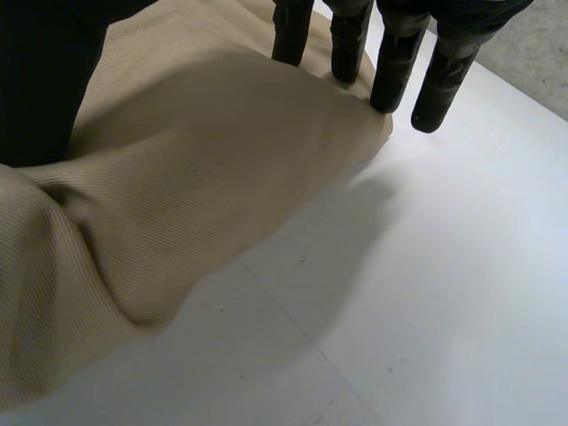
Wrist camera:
Which is closer: the spot at column 549, row 139, the spot at column 491, row 56? Answer: The spot at column 549, row 139.
Compare the depth of the spot at column 487, row 130 and the spot at column 562, row 114. Which is farther? Answer: The spot at column 562, row 114.
Estimate depth: the spot at column 517, row 124. I need it in centimeters. Answer: ~40.3 cm.
